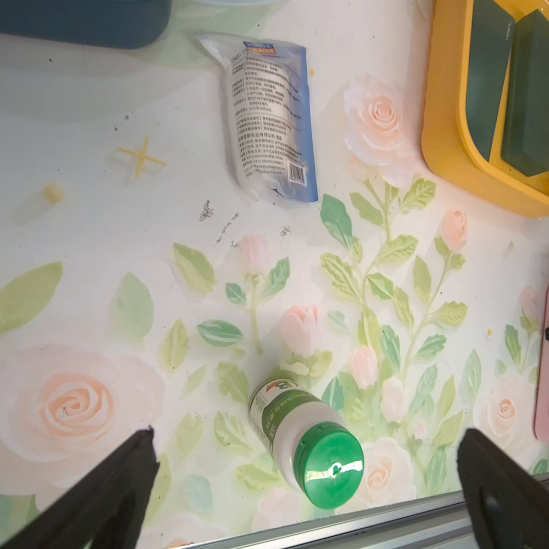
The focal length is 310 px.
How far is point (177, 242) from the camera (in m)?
0.249
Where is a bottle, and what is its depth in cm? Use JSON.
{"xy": [315, 450], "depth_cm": 17.4}
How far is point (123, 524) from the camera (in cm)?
8.1
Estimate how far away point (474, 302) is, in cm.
38.3
